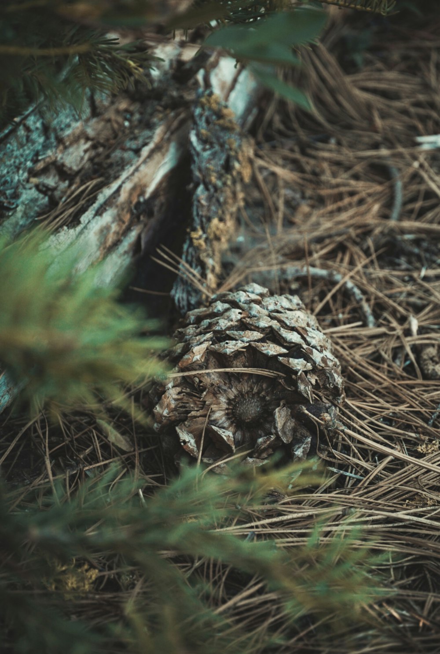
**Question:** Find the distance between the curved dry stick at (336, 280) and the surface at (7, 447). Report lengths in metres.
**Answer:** About 0.162 m apart.

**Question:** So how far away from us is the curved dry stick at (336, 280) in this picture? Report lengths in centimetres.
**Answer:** I'd say 29.0 cm.

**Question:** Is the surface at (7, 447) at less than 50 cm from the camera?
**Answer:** Yes.

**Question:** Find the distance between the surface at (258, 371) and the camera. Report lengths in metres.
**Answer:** The surface at (258, 371) sits about 0.218 m away.

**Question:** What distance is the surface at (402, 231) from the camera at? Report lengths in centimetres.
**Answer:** That's 31.8 cm.

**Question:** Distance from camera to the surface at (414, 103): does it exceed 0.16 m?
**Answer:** Yes.

